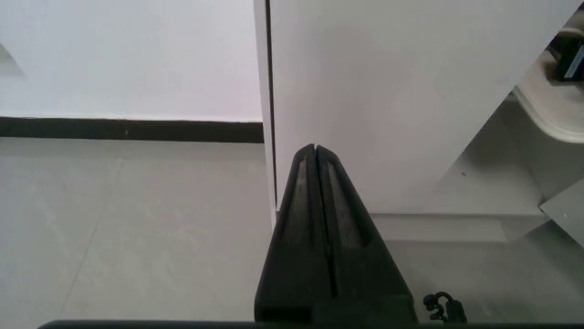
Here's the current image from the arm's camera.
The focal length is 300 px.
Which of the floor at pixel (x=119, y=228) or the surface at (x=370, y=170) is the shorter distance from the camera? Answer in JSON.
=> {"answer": "surface at (x=370, y=170)"}
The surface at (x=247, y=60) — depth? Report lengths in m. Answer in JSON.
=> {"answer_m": 0.617}
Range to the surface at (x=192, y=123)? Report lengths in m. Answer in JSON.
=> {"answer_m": 0.755}
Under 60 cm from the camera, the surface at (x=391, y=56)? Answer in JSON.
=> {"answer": true}
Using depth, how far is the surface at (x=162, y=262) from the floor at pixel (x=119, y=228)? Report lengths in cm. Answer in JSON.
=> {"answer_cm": 13.8}
